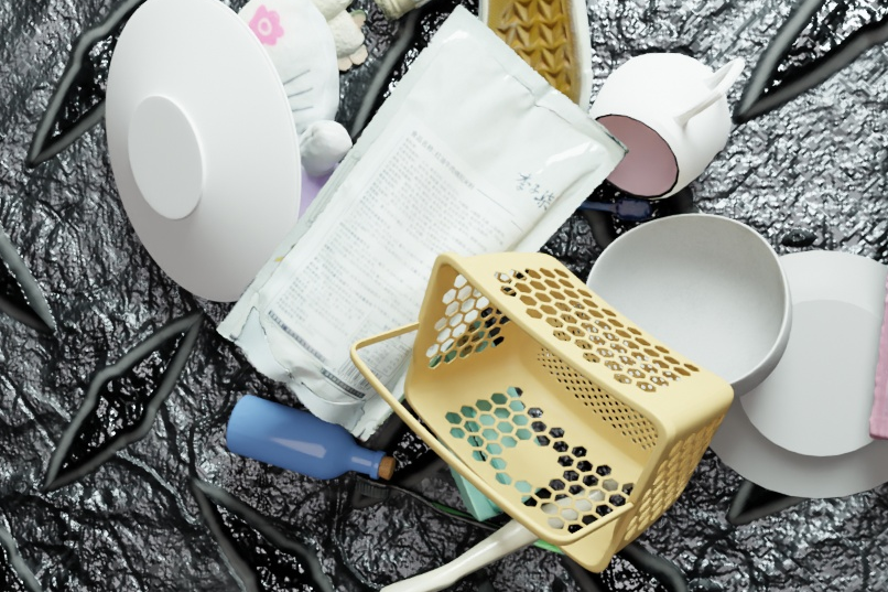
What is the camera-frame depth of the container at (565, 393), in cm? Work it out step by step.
Opposite edges: (425, 294), (679, 497)
Physical size across the view: about 19.7 cm
Size in the image = sqrt((679 - 425)^2 + (497 - 294)^2) = 325 px
Focal length: about 1010 px
Distance from the camera = focal length * physical size / size in the image = 1010 * 19.7 / 325 = 61.2 cm
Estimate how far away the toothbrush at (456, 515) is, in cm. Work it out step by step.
Opposite edges: (352, 503), (561, 550)
Physical size across the view: about 16.5 cm
Size in the image = sqrt((561 - 352)^2 + (550 - 503)^2) = 214 px
Distance from the camera = focal length * physical size / size in the image = 1010 * 16.5 / 214 = 77.9 cm
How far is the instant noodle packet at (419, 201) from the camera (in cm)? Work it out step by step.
Opposite edges: (537, 71), (278, 382)
Physical size across the view: about 27.3 cm
Size in the image = sqrt((537 - 278)^2 + (382 - 71)^2) = 405 px
Distance from the camera = focal length * physical size / size in the image = 1010 * 27.3 / 405 = 68.1 cm
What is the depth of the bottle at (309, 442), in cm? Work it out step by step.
Opposite edges: (228, 419), (393, 470)
Physical size across the view: about 13.4 cm
Size in the image = sqrt((393 - 228)^2 + (470 - 419)^2) = 173 px
Distance from the camera = focal length * physical size / size in the image = 1010 * 13.4 / 173 = 78.2 cm
